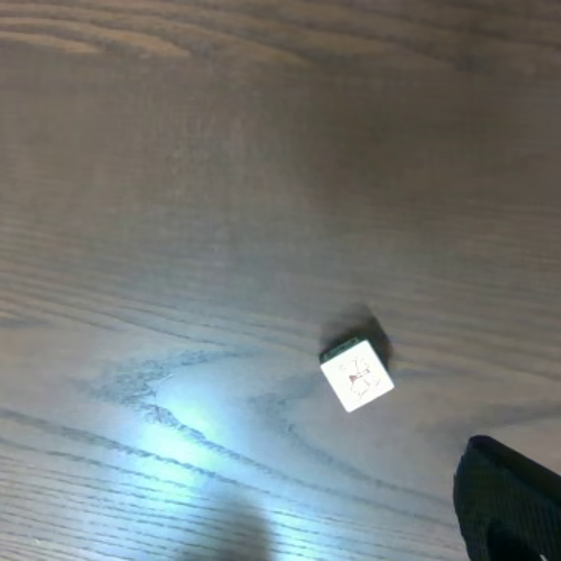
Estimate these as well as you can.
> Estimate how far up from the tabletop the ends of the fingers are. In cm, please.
22.4 cm
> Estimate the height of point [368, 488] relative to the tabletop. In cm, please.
0.0 cm
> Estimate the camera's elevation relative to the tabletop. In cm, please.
31.8 cm
